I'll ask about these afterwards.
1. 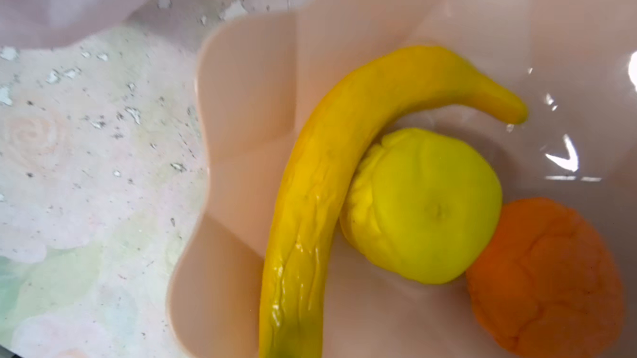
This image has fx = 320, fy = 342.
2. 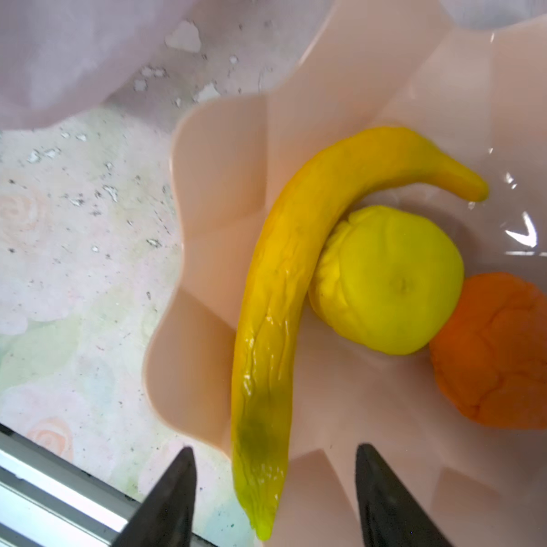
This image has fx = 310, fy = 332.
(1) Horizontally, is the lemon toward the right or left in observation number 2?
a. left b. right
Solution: b.
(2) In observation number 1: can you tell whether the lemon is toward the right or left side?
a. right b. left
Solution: a.
